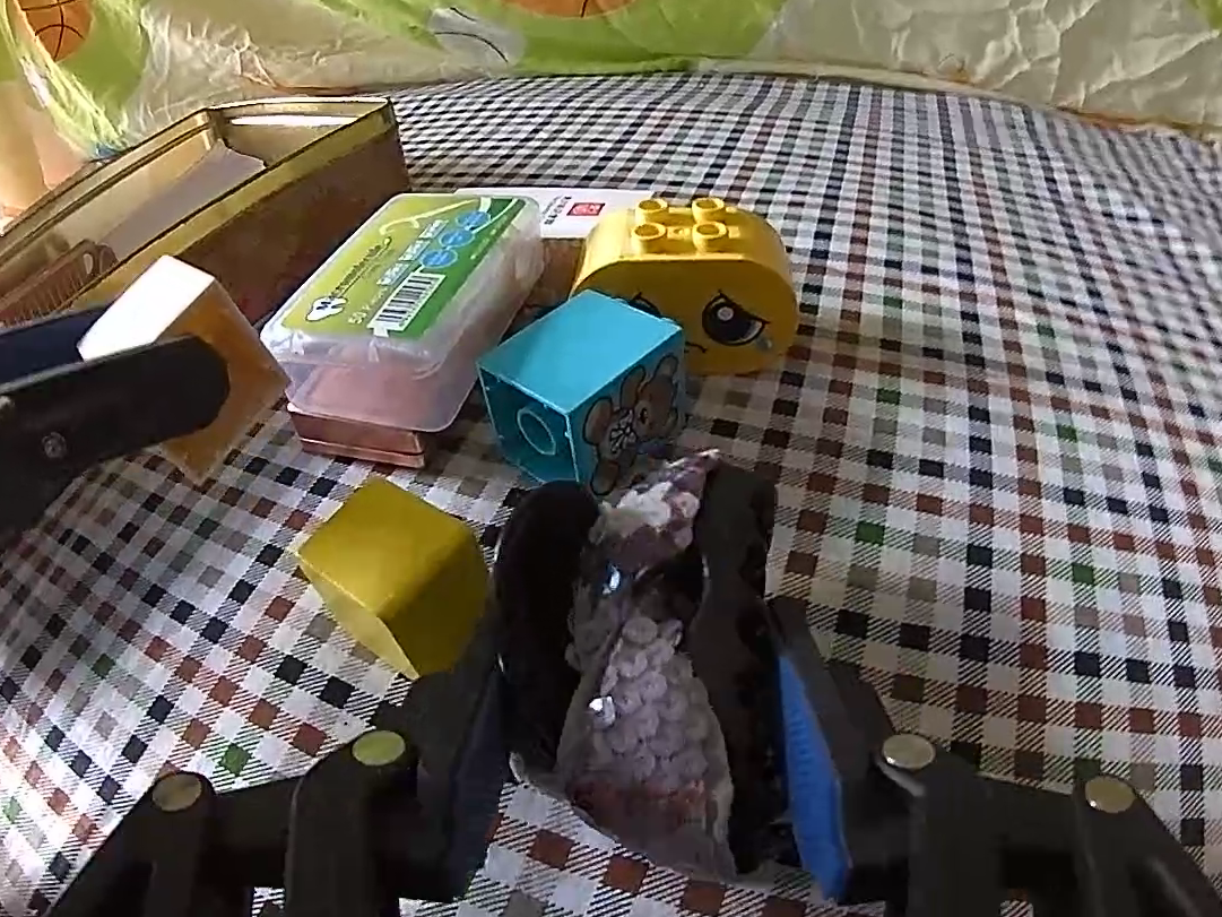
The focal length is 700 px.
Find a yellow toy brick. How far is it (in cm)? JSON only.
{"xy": [708, 262], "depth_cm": 16.9}
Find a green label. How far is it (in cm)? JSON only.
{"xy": [406, 262], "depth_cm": 16.7}
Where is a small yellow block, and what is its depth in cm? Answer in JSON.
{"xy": [400, 569], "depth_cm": 11.5}
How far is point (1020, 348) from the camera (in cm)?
19.4
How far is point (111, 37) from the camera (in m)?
0.411
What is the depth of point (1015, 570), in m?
0.138
